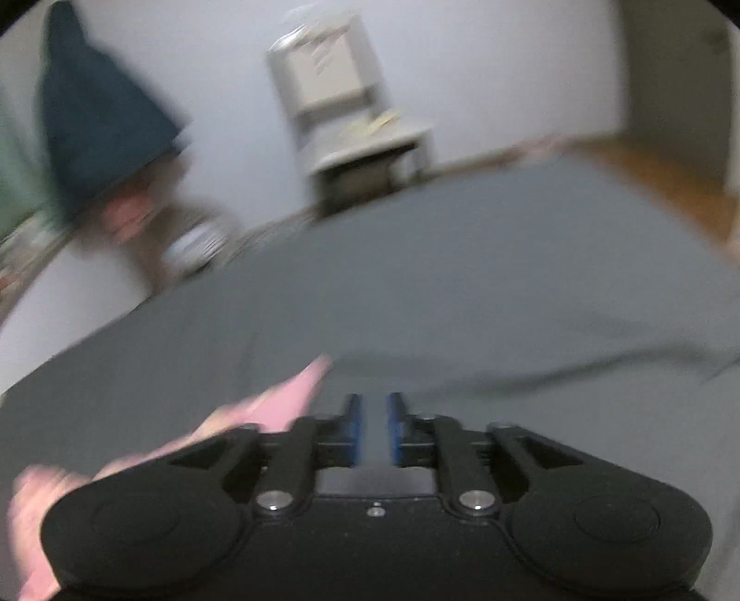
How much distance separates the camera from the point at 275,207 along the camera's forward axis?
157.5cm

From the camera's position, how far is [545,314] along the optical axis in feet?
1.026

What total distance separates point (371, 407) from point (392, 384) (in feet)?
0.100

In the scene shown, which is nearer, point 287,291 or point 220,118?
point 287,291

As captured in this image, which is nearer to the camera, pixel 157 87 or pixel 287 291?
pixel 287 291

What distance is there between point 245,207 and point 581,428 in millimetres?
1646

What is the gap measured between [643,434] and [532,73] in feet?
6.698

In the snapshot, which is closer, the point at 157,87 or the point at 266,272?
the point at 266,272

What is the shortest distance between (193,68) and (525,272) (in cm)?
153.8

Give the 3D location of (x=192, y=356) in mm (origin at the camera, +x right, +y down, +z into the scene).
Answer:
(-229, 47, 383)

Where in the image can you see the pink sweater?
(259, 411)

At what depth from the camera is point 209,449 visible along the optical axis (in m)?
0.073

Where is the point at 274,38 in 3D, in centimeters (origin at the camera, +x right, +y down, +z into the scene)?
(-43.9, -120.5, 105.9)

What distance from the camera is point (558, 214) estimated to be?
43.5 centimetres

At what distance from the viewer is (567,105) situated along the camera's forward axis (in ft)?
5.219

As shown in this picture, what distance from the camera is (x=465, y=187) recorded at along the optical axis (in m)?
0.543

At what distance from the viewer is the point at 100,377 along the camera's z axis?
404mm

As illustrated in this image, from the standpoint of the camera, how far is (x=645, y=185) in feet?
4.530
